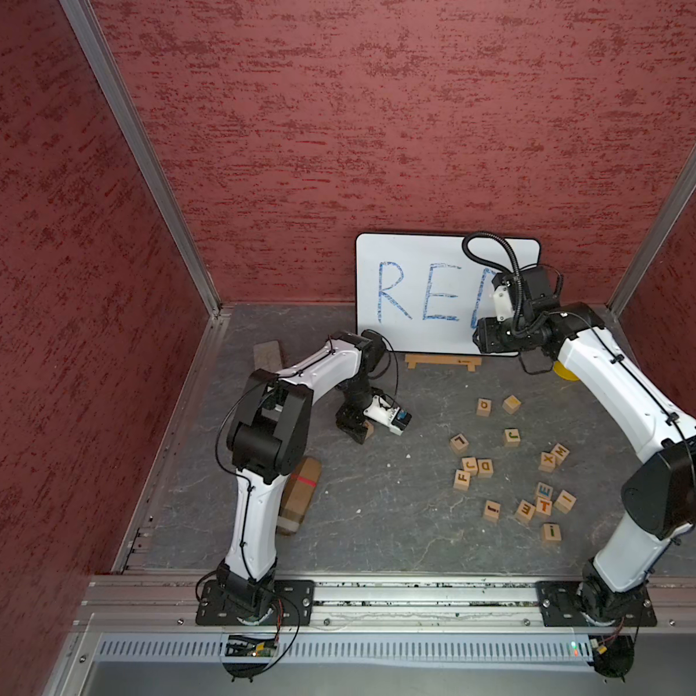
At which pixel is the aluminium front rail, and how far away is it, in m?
(125, 604), 0.786 m
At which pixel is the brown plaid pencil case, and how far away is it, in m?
(295, 503), 0.842 m
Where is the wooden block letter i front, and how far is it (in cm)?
(550, 530), 81.4 cm
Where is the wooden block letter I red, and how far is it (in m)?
(492, 510), 0.840 m
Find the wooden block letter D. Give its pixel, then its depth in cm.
(485, 468), 89.6 cm
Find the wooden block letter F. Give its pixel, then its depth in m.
(462, 479), 0.880 m
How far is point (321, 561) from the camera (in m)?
0.804
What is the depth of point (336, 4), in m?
0.714
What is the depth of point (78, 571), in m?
0.746
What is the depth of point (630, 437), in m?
0.513
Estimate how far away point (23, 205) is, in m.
0.626
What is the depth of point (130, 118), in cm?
84.1
